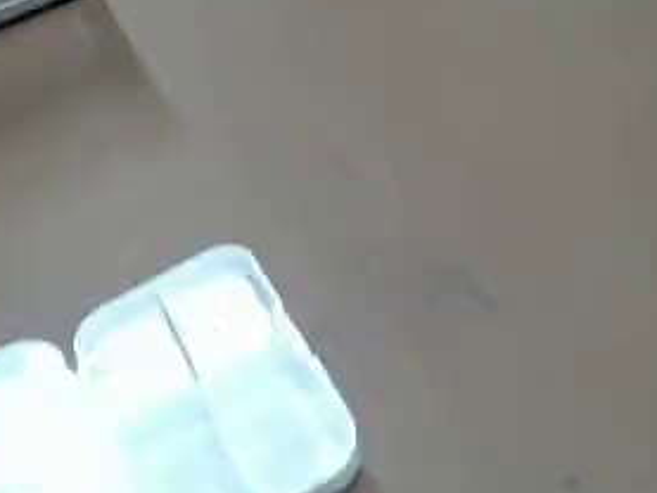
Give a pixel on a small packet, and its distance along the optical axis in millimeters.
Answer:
The camera can't see the small packet from here.
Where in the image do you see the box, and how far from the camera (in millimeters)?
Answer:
<117, 453>, 299 mm
